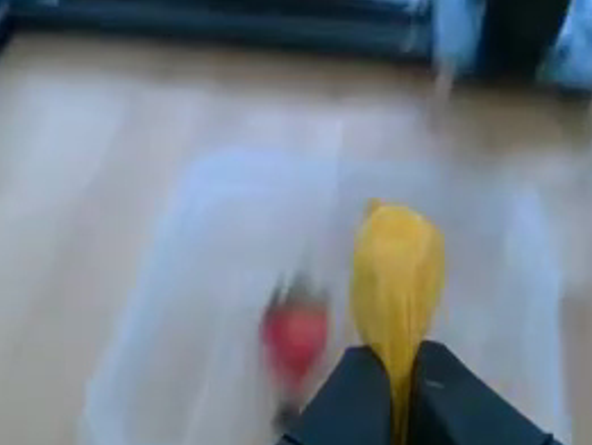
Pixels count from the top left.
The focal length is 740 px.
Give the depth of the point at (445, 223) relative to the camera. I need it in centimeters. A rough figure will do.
42 centimeters
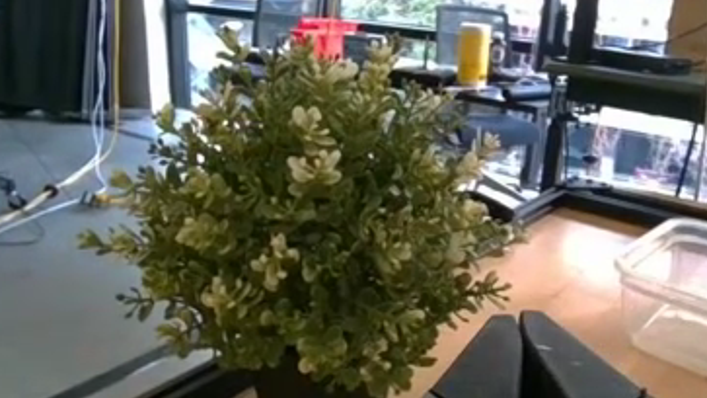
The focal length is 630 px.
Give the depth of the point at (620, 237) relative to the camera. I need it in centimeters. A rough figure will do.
69 centimeters
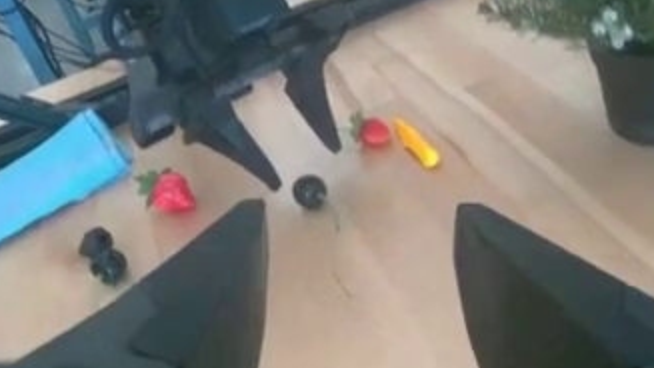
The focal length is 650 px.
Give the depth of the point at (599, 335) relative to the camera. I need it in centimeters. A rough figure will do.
7 centimeters
